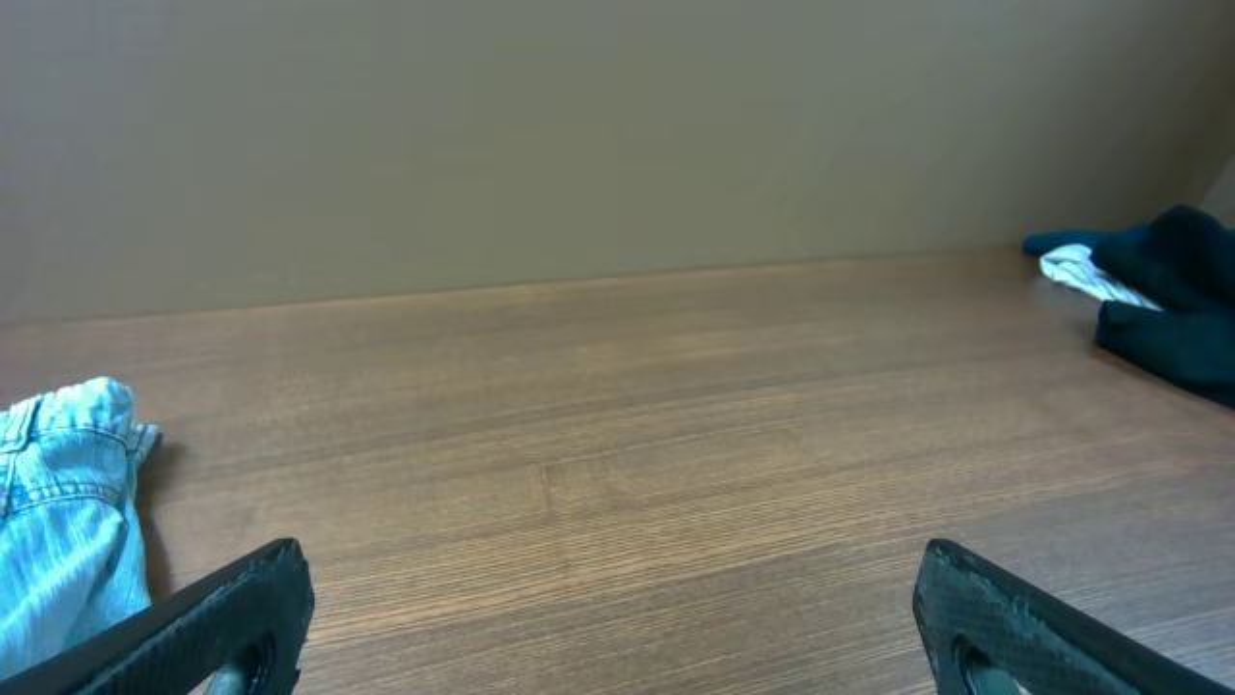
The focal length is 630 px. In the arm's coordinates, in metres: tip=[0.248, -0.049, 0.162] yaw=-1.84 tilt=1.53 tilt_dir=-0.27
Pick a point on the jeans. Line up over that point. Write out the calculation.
Jeans: at (74, 444)
Spot straight below the gripper: below the picture
Gap right in the picture ≈ -0.270 m
Gap up in the picture ≈ 0.182 m
Picture right, in the arm's axes = (cos(yaw), sin(yaw)) = (cos(-1.84), sin(-1.84)) = (-0.266, -0.964)
Picture up, in the arm's axes = (-sin(yaw), cos(yaw)) = (0.964, -0.266)
Move = gap right · picture right + gap up · picture up = -0.270 · (-0.266, -0.964) + 0.182 · (0.964, -0.266) = (0.247, 0.212) m
New position = tip + move = (0.248, -0.049) + (0.247, 0.212) = (0.495, 0.163) m
Distance to move = √(0.247² + 0.212²) = 0.326 m
Lined up before the move (within 0.02 m)? 0.326 ≥ 0.02, so no
